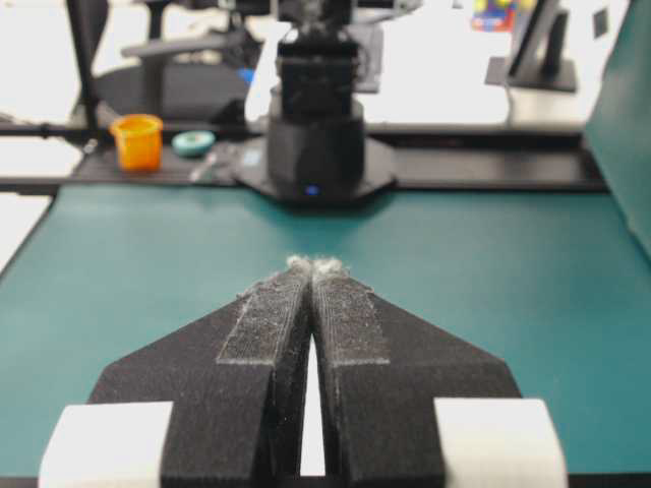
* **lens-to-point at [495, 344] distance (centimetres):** 58.8
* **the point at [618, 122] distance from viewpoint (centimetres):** 77.5
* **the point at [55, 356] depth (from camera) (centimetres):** 56.6
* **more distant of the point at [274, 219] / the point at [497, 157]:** point at [497, 157]
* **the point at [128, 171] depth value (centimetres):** 87.8
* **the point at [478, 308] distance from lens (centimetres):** 63.6
